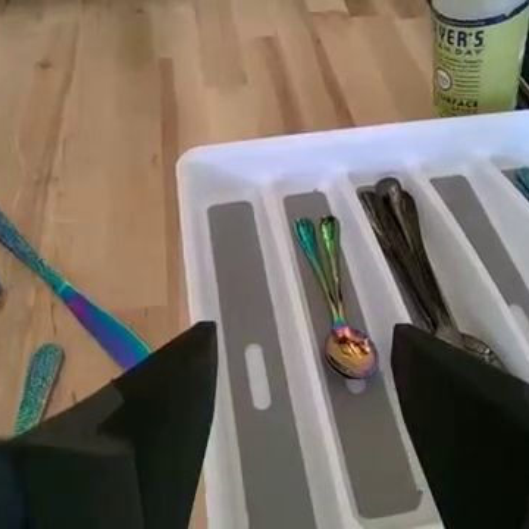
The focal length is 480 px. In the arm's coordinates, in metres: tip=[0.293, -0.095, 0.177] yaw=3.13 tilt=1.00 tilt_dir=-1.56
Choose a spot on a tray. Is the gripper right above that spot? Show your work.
Tray: pixel (238, 163)
Where the gripper would land: (293, 499)
Offset right in the picture ≈ -0.035 m
Offset up in the picture ≈ 0.222 m
Picture right, in the arm's axes = (cos(yaw), sin(yaw)) = (cos(3.13), sin(3.13)) = (-1.000, 0.012)
Picture up, in the arm's axes = (-sin(yaw), cos(yaw)) = (-0.012, -1.000)
Move = offset right × picture right + offset up × picture up = -0.035 × (-1.000, 0.012) + 0.222 × (-0.012, -1.000) = (0.032, -0.222) m
Target = tip + move = (0.293, -0.095) + (0.032, -0.222) = (0.325, -0.317) m
Length of the move = √(0.032² + (-0.222)²) = 0.224 m
Lined up (within 0.02 m)? 0.224 ≥ 0.02, so no
